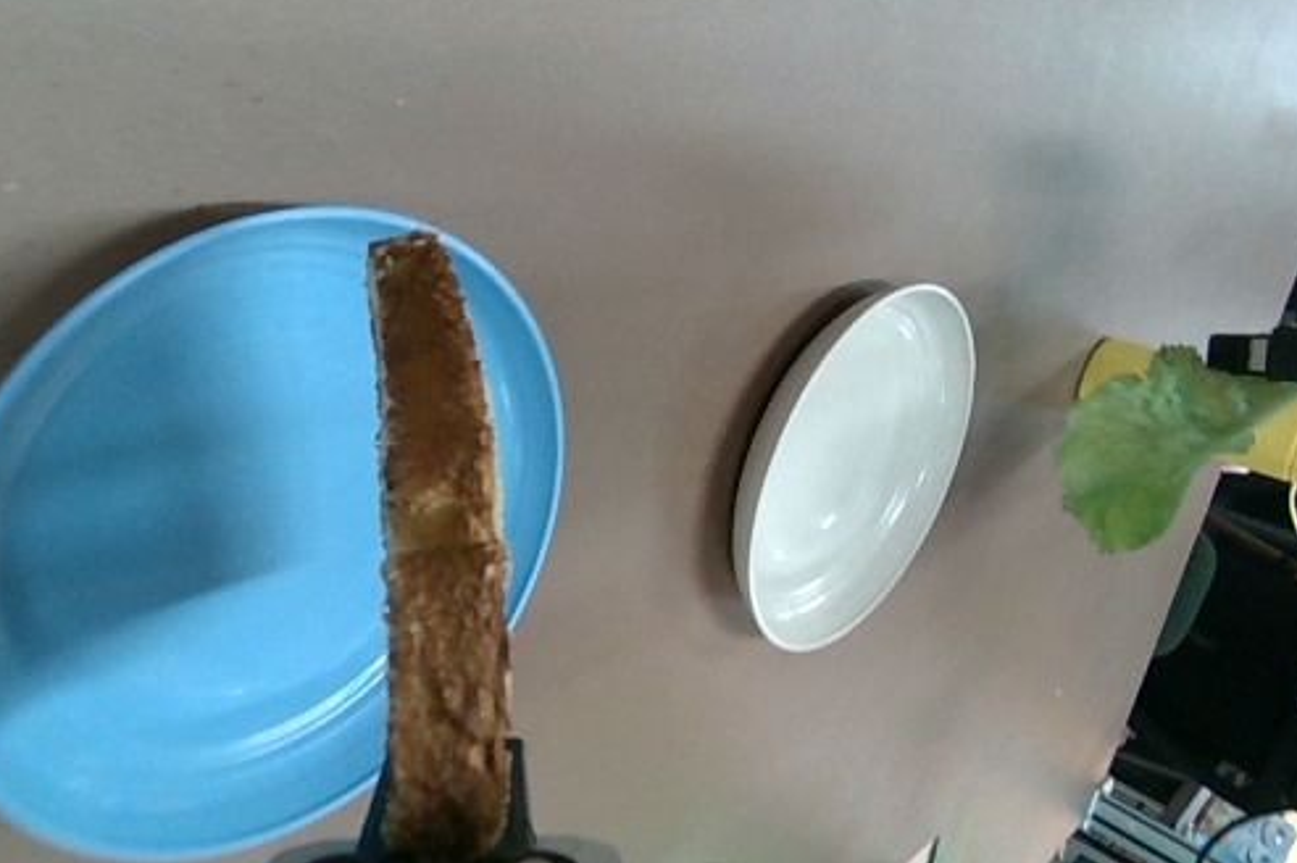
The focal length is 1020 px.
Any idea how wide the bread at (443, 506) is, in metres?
0.016 metres.
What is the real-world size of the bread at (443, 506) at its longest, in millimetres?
92 millimetres.
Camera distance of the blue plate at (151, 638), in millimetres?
286 millimetres.
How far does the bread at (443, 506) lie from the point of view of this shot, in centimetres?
13.9 centimetres.
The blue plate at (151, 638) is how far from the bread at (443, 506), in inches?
7.1 inches.
